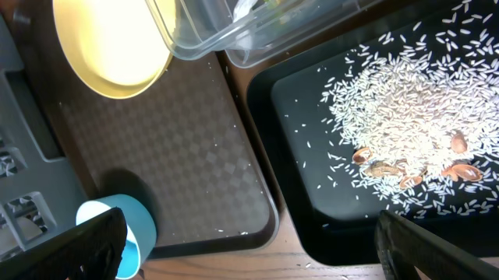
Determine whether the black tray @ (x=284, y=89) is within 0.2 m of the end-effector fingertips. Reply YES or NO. YES.
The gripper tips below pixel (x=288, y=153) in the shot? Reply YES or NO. YES.
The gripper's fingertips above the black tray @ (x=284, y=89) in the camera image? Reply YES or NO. NO.
